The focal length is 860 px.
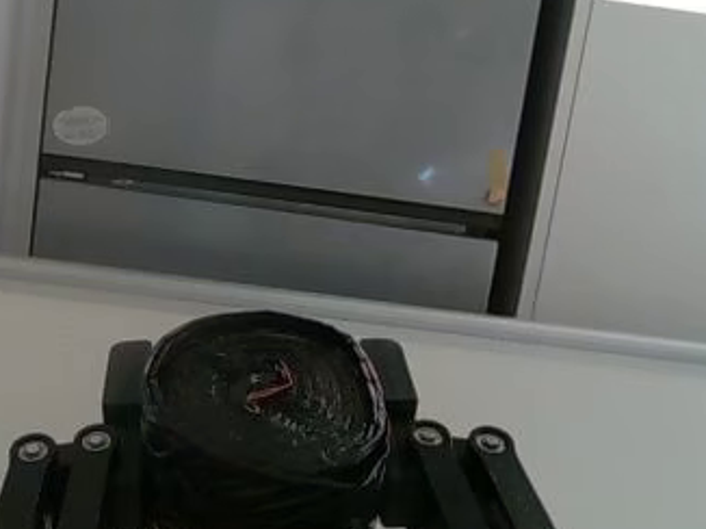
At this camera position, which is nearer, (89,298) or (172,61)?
(89,298)

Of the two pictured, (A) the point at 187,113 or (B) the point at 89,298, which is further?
(A) the point at 187,113

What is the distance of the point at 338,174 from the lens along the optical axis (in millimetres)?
1186

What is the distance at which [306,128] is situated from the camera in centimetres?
117.6

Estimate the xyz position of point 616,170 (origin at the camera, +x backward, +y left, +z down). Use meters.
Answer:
(-1.150, -0.334, -0.121)

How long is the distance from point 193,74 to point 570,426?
26.24 inches

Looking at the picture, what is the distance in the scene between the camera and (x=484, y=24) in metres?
1.194

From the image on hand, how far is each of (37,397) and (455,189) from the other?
0.647m

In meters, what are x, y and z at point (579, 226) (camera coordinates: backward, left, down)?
(-1.148, -0.288, -0.048)

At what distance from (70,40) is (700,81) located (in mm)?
826

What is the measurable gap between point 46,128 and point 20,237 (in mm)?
153

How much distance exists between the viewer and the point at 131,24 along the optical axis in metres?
1.134

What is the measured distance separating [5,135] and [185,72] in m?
0.258

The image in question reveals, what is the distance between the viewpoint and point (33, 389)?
79.6cm

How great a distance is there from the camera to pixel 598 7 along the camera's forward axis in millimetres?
1133

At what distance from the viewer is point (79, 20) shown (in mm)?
1123

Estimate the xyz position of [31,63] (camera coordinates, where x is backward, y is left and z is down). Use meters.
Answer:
(-1.064, 0.415, -0.259)

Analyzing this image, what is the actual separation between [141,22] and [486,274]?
0.585m

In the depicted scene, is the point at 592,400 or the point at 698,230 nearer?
the point at 592,400

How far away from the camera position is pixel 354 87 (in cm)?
117.9

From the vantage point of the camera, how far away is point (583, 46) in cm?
113.6
